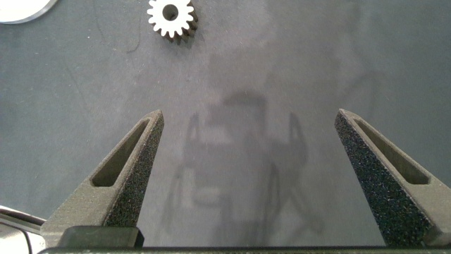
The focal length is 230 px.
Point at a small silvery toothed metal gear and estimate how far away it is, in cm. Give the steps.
Location: (173, 20)
Edge pixels: (149, 21), (196, 21)
Size in pixels = 196 − 149 = 47 px
True size ≈ 4.4 cm
Distance = focal length × true size / size in pixels = 230 × 4.4 / 47 = 21.5 cm
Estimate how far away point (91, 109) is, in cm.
24.7
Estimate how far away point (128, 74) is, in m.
0.24
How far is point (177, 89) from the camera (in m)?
0.24
